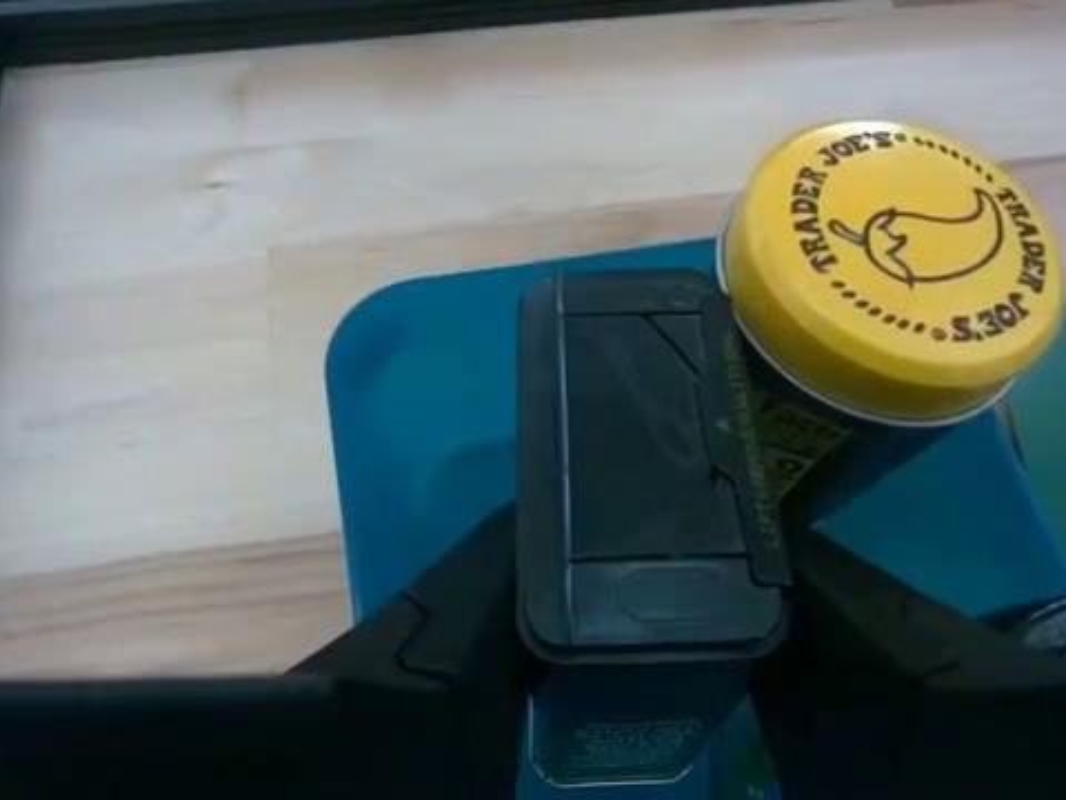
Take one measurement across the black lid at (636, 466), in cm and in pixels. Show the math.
Physical size ≈ 2.8 cm
Opposite edges: (520, 466), (760, 466)
Size in pixels = 760 − 520 = 240 px
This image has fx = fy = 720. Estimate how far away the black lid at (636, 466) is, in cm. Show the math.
Depth = focal length × physical size / size in pixels = 720 × 2.8 / 240 = 8.4 cm
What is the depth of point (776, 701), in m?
0.09
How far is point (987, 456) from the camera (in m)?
0.14
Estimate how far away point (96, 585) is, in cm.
17.9
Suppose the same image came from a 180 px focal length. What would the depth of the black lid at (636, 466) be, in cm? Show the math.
Depth = focal length × physical size / size in pixels = 180 × 2.8 / 240 = 2.1 cm
